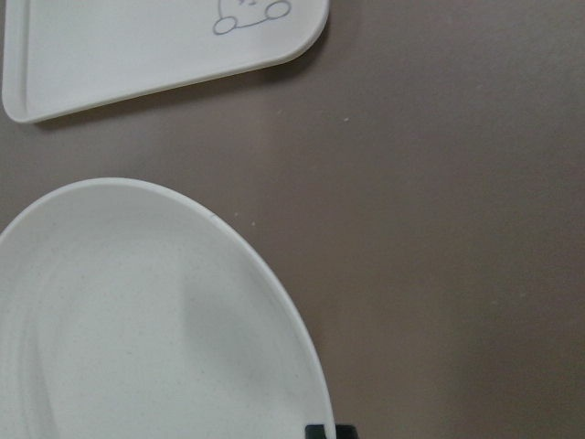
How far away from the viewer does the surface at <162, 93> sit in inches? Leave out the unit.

12.4

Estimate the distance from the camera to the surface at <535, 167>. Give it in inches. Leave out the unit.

8.4

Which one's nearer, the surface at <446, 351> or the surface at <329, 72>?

surface at <446, 351>

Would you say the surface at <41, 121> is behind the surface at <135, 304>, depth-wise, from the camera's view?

yes

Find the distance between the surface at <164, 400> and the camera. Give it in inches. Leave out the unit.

7.4

